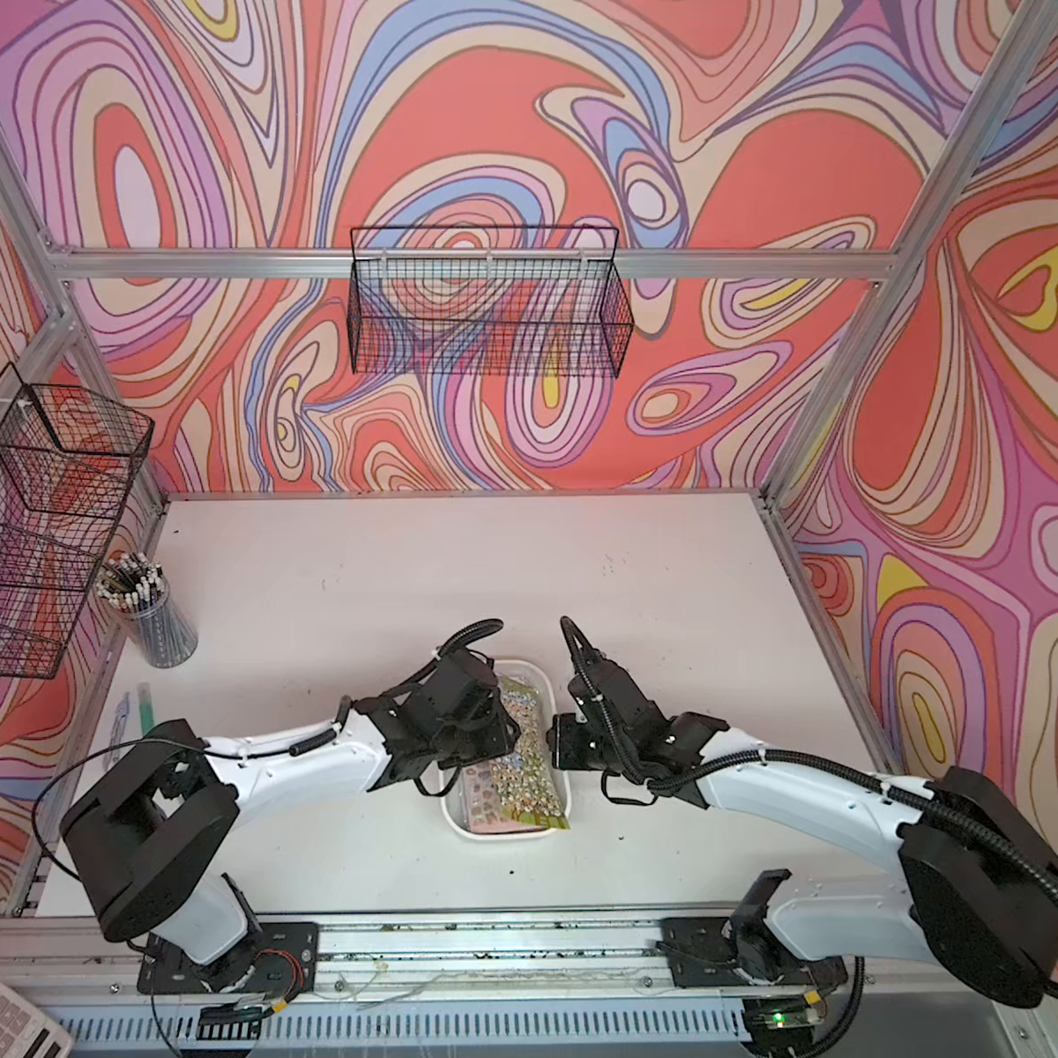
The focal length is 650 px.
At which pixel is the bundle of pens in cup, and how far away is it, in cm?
(130, 582), 90.4 cm
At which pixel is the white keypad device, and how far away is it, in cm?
(0, 1023), 69.3 cm
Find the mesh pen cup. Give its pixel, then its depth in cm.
(171, 638), 96.3 cm
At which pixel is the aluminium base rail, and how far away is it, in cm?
(580, 979), 73.6 cm
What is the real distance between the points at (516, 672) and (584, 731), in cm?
19.1
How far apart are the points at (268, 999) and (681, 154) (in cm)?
113.3
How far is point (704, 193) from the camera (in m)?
0.873
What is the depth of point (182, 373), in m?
1.066
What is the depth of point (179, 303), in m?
0.973
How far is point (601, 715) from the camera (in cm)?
68.2
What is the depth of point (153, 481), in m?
1.209
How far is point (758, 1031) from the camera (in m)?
0.716
